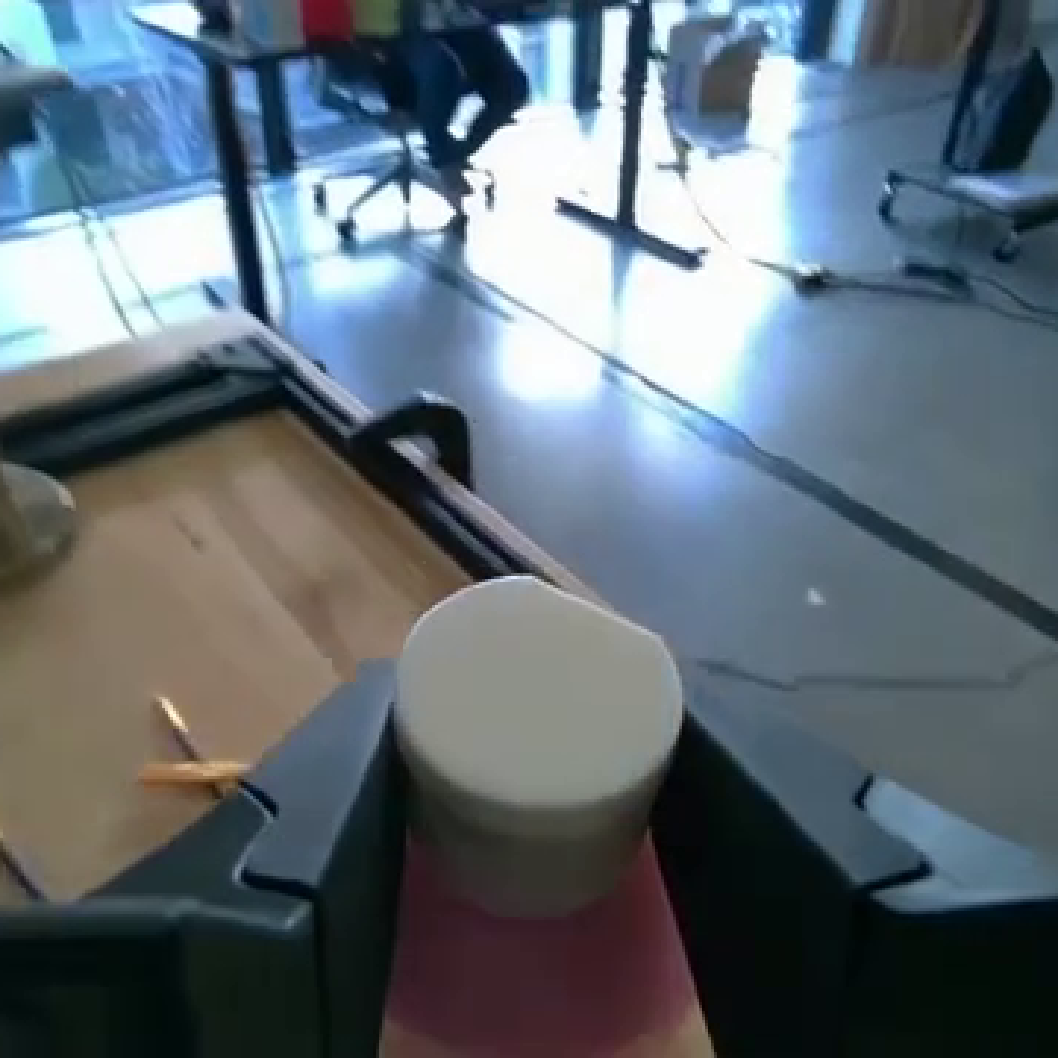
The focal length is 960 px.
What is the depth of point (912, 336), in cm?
255.9
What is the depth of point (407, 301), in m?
2.872
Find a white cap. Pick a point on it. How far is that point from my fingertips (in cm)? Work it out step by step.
Where the fingertips would meet: pixel (538, 691), depth ≈ 10.9 cm
White cap: pixel (539, 680), depth ≈ 8.7 cm
Ahead = object depth − fingertip depth = 8.7 − 10.9 = -2.2 cm
Right of the fingertips ≈ -0.2 cm
Down from the fingertips ≈ -0.5 cm
Straight-line distance = √(ahead² + right² + down²) = √((-2.2)² + (-0.2)² + (-0.5)²) = 2.3 cm
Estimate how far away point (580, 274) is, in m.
2.963
